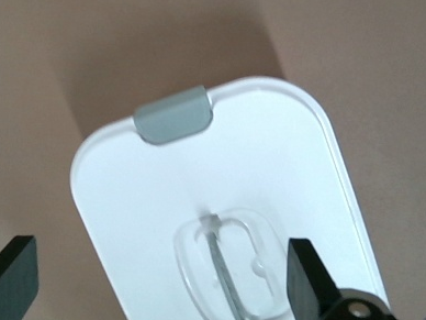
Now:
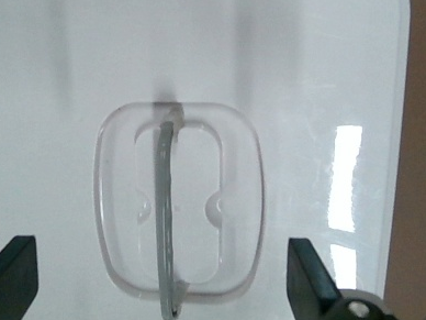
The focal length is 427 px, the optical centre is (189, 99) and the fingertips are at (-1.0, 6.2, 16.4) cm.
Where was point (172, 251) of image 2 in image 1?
[239, 299]
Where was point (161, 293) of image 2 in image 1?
out of view
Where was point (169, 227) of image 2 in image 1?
[231, 285]
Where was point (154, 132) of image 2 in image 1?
[205, 234]
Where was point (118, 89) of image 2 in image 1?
[175, 217]
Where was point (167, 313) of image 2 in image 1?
out of view
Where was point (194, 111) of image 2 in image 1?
[225, 215]
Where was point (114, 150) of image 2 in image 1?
[185, 250]
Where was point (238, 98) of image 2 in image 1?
[247, 201]
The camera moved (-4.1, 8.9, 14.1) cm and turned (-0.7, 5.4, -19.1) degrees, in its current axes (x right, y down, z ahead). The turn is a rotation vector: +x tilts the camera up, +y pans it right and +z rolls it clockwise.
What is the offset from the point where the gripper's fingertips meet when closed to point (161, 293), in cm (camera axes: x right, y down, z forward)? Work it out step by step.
Match in image 1: out of view, so can't triangulate
Estimated depth ≈ 23.9 cm
Right of the camera = (x - centre x) · depth / focal length = (161 - 189) · 23.9 / 427 = -1.6 cm
Down from the camera = (y - centre y) · depth / focal length = (293 - 99) · 23.9 / 427 = 10.9 cm
Offset = (right, down, depth) - fingertips = (-1.6, 10.9, 23.9) - (-1.0, 6.2, 16.4) = (-0.6, 4.7, 7.5) cm
Would the fingertips close on that exact spot? no
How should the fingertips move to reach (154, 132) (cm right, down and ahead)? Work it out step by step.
Match in image 1: (205, 234)
Lens distortion: small
With the camera's turn undone = (205, 234) rotated by (0.7, -5.4, 19.1) degrees = (121, 220)
Disparity in y = 220 - 132 = 88 px
Pixels from centre = 220 - 99 = 121 px
Depth = (focal length · move down - pixels from centre · move ahead) / disparity = (427 · 8.9 - 121 · 14.1) / 88 = (3800.3 - 1706.1) / 88 = 2094.2 / 88 = 23.8 cm
Right of the camera = (x - centre x) · depth / focal length = (154 - 189) · 23.8 / 427 = -2.0 cm
Down from the camera = (y - centre y) · depth / focal length = (132 - 99) · 23.8 / 427 = 1.8 cm
Offset = (right, down, depth) - fingertips = (-2.0, 1.8, 23.8) - (-1.0, 6.2, 16.4) = (-1.0, -4.4, 7.4) cm
Would the fingertips close on that exact spot? no
